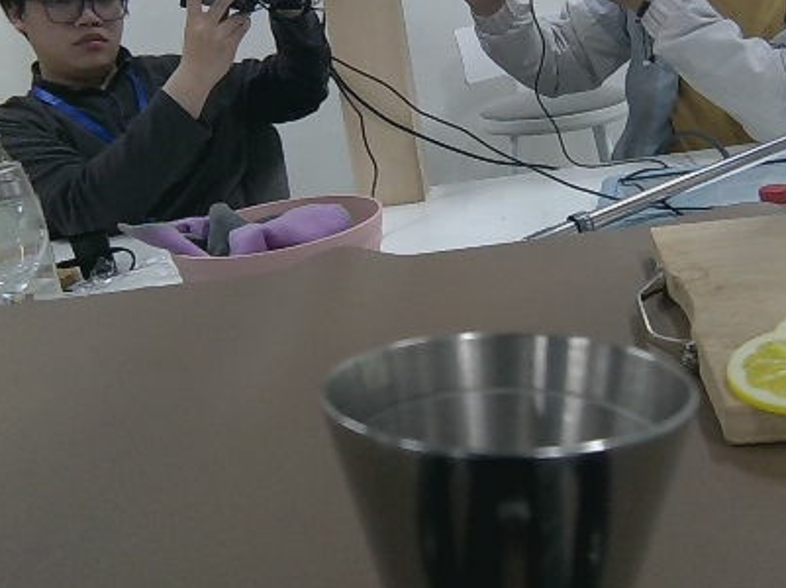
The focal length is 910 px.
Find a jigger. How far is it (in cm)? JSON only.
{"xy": [510, 459], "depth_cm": 10.7}
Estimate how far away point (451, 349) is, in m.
0.15
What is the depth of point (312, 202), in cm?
91.4
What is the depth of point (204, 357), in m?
0.52
